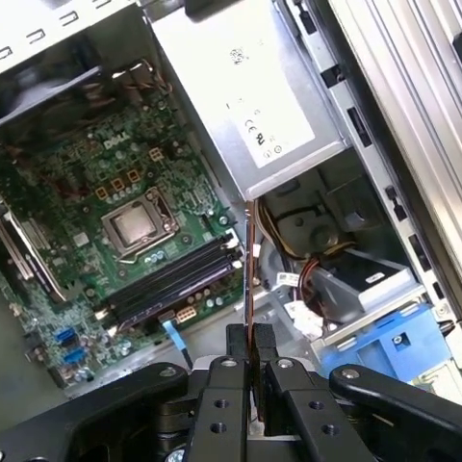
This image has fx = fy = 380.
To pick up the processor socket at x=142, y=223, how wide is it across?
The processor socket at x=142, y=223: about 0.068 metres.
depth from camera for the green motherboard at x=115, y=202
About 0.389 metres.
